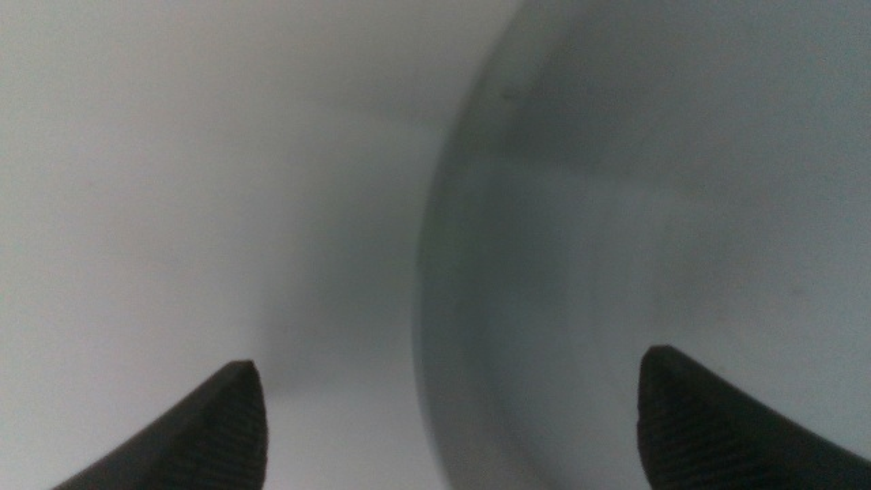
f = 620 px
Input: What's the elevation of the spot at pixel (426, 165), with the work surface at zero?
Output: 0.000m
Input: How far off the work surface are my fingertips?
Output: 0.029m
